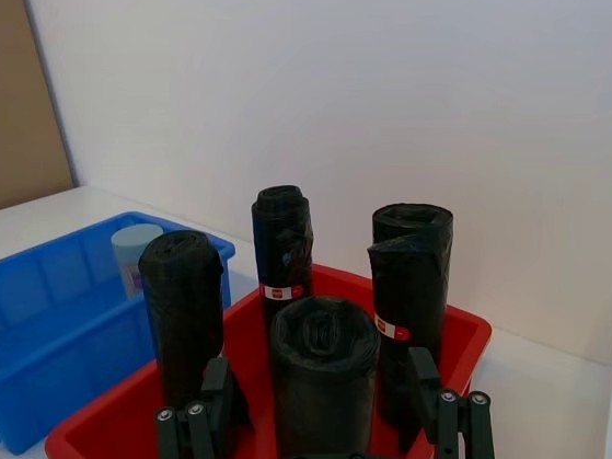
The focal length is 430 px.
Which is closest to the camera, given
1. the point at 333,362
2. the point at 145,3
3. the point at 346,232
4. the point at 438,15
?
the point at 333,362

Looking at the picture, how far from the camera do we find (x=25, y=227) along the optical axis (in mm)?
660

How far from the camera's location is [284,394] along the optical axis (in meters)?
0.160

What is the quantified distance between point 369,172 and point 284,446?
30.9 centimetres

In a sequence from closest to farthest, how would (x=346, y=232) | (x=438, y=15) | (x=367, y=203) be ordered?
(x=438, y=15)
(x=367, y=203)
(x=346, y=232)

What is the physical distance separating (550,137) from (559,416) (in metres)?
0.211

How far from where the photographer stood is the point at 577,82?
0.305 metres

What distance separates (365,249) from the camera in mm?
478

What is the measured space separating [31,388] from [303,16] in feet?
1.270

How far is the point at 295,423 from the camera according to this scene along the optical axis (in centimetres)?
16.2

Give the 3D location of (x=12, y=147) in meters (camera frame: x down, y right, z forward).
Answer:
(-0.140, -0.501, 0.734)

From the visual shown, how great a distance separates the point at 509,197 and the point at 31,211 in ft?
2.354

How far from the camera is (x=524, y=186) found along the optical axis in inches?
13.90

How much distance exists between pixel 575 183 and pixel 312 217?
0.268 m

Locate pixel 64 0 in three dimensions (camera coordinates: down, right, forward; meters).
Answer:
(-0.340, -0.360, 0.639)

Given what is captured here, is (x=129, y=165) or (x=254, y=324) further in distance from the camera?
(x=129, y=165)

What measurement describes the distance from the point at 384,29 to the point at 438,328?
26.0 cm

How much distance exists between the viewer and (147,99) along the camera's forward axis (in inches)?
24.03

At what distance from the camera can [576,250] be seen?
34.7 centimetres

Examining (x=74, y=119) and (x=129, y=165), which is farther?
(x=74, y=119)

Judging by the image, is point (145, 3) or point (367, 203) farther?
point (145, 3)

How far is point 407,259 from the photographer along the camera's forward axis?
0.796 ft

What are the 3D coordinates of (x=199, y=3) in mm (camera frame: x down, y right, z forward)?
(-257, -121, 490)
